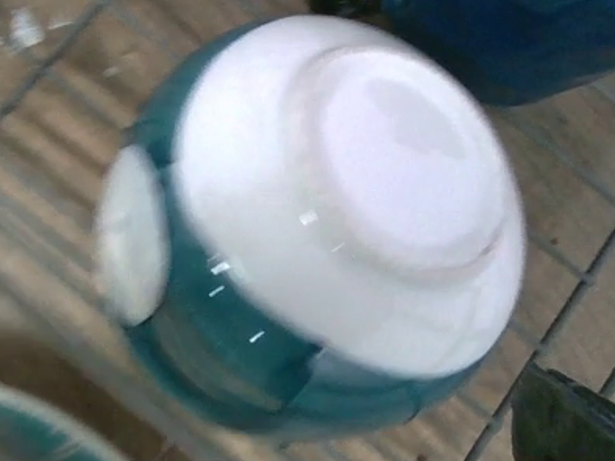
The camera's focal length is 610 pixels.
Image question: is the mug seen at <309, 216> up or down from the dish rack seen at <71, 21>?
A) down B) up
Answer: A
To reach the dish rack seen at <71, 21>, does the mug need to go left or right, judging by the image?
A) right B) left
Answer: B
Does moving the dish rack seen at <71, 21> to where the mug is mean moving it farther from the camera or closer to the camera?
A) farther B) closer
Answer: B
if the fingers only open to 0.04 metres, is the mug too wide for them?
A) No B) Yes
Answer: B
